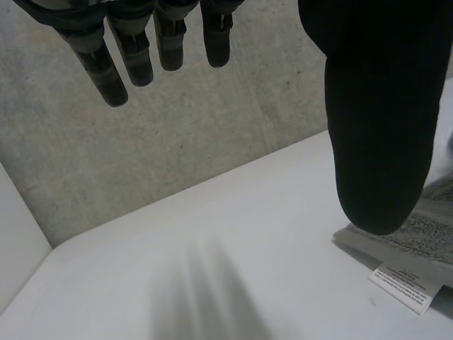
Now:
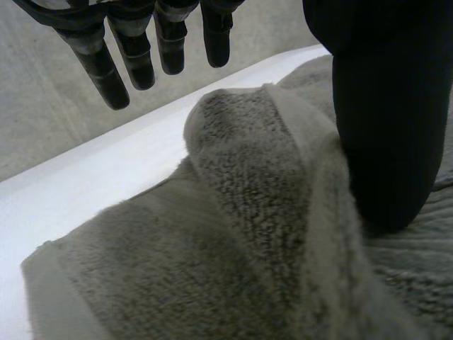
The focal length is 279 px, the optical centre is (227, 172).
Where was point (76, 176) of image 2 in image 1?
[286, 179]
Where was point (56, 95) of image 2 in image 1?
[260, 113]
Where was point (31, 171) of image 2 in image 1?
[238, 170]
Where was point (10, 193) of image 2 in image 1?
[233, 185]
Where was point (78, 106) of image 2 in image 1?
[273, 123]
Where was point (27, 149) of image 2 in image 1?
[236, 153]
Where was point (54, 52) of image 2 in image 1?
[264, 80]
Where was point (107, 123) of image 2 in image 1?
[291, 137]
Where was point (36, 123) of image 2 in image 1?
[244, 134]
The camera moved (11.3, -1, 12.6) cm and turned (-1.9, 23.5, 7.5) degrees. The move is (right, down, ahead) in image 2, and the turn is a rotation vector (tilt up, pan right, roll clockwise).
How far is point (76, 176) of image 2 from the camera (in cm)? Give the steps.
Same point in image 1: (286, 179)
Lens distortion: small
Corrected for the turn = (286, 179) rotated by (1.9, -23.5, -7.5) degrees = (170, 169)
Shift in x = 170 - 76 = 94 px
Pixels from centre = 170 - 227 = -57 px
Depth = (focal length * move right - pixels from centre * move ahead) / shift = (279 * 11.3 - (-57) * 12.6) / 94 = (3152.7 - (-718.2)) / 94 = 3870.9 / 94 = 41.2 cm
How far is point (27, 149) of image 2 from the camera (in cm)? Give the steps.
Same point in image 1: (236, 153)
Lens distortion: small
Corrected for the turn = (236, 153) rotated by (1.9, -23.5, -7.5) degrees = (113, 149)
Shift in x = 113 - 27 = 86 px
Pixels from centre = 113 - 227 = -114 px
Depth = (focal length * move right - pixels from centre * move ahead) / shift = (279 * 11.3 - (-114) * 12.6) / 86 = (3152.7 - (-1436.4)) / 86 = 4589.1 / 86 = 53.4 cm
